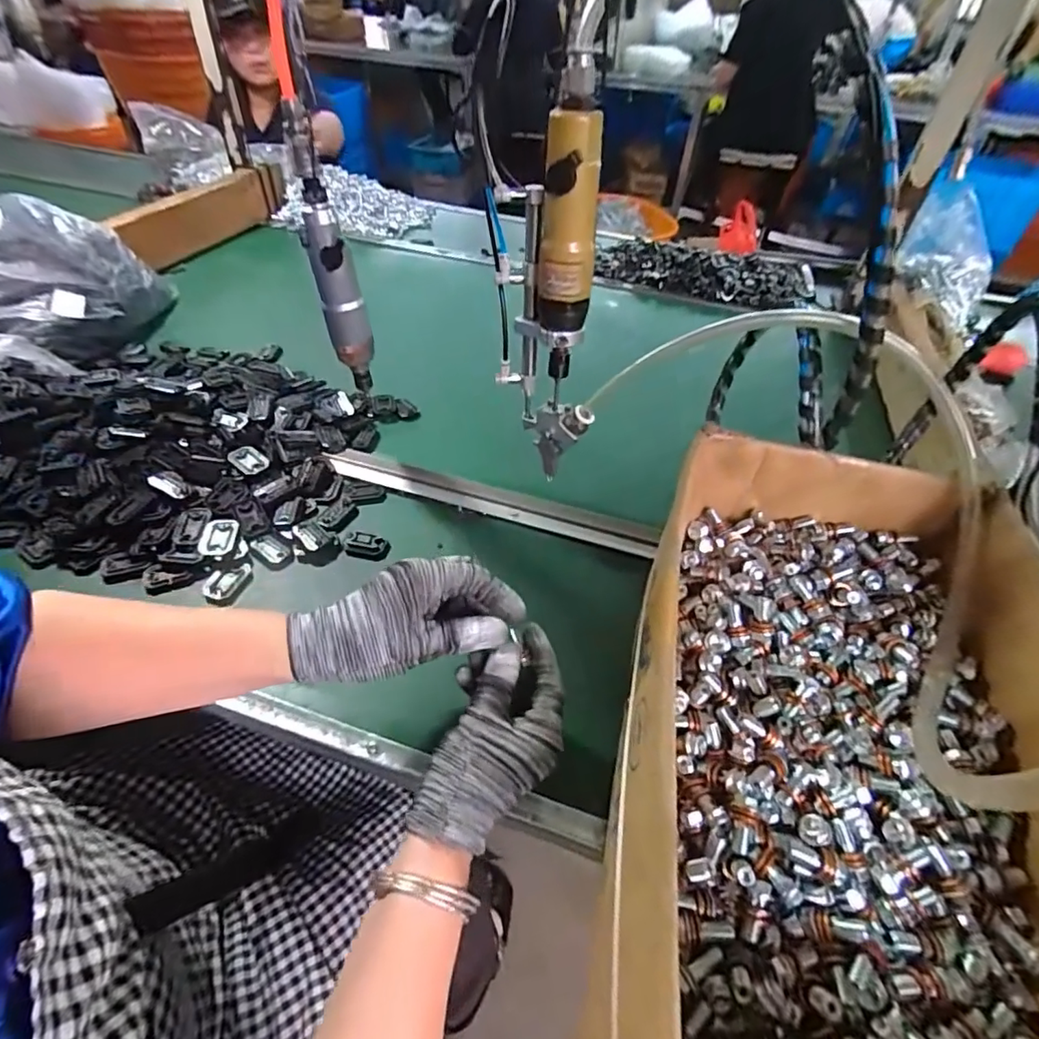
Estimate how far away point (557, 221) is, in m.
0.38
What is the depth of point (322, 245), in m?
0.48
